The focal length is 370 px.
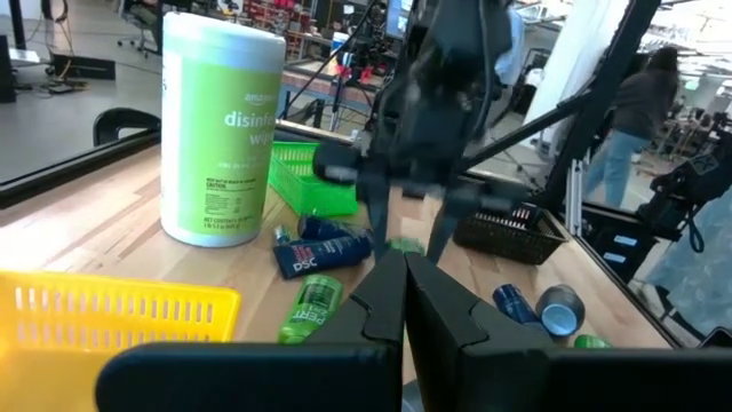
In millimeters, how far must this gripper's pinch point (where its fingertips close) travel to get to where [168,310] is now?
211

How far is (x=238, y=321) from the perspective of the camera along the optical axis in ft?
1.031

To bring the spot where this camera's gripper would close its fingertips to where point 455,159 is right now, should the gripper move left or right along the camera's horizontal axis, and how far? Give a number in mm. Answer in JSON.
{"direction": "right", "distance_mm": 61}

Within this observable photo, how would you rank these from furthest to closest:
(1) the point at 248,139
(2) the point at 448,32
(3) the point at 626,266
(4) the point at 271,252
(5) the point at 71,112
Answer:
1. (5) the point at 71,112
2. (3) the point at 626,266
3. (4) the point at 271,252
4. (1) the point at 248,139
5. (2) the point at 448,32

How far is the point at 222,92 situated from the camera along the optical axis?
0.321m

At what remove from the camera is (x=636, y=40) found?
2.048 feet

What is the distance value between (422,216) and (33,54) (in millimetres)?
4915

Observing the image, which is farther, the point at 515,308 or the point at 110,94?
the point at 110,94

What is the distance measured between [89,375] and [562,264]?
0.571 m

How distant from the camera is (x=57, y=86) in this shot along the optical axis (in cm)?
367.2

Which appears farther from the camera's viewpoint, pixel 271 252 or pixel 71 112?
pixel 71 112

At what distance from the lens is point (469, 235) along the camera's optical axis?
52.0 centimetres

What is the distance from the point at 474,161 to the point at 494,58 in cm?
48.4

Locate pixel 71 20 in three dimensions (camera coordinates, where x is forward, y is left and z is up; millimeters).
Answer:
(4599, 3718, 2377)

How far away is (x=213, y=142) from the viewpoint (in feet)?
1.117

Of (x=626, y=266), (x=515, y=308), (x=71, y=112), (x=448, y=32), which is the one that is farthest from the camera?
(x=71, y=112)

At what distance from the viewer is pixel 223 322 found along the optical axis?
259 mm

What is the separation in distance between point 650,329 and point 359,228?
1.245 feet

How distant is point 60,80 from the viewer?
3.804m

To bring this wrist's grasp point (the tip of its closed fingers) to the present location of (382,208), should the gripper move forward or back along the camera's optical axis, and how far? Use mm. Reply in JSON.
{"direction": "forward", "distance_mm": 211}

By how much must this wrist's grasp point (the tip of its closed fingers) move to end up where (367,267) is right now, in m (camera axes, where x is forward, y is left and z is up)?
(0.319, 0.011, -0.047)

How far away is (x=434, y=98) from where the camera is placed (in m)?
0.281

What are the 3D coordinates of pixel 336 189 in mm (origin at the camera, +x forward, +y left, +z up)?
(498, 42, 27)

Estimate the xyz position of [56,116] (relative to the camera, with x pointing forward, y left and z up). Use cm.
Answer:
(302.4, 256.9, 77.1)

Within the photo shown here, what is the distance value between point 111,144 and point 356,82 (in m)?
1.463

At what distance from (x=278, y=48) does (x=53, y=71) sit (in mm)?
4900

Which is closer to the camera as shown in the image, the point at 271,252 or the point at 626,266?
the point at 271,252
